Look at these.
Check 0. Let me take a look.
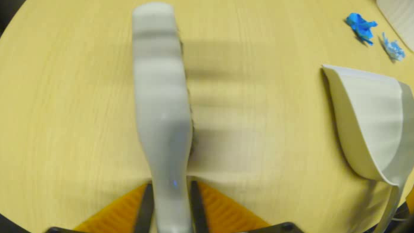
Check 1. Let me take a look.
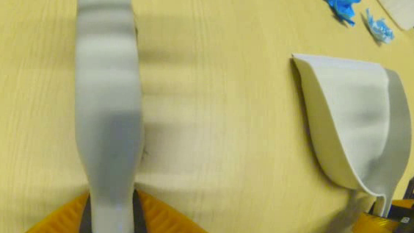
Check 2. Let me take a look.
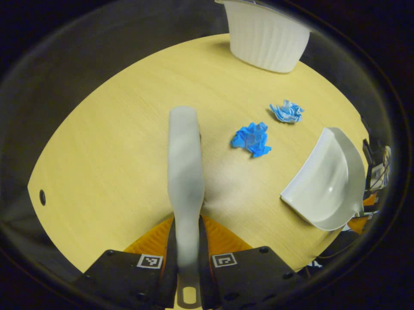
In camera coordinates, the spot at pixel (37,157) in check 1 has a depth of 14.0 cm.
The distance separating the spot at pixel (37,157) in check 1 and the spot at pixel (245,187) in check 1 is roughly 17.8 cm.
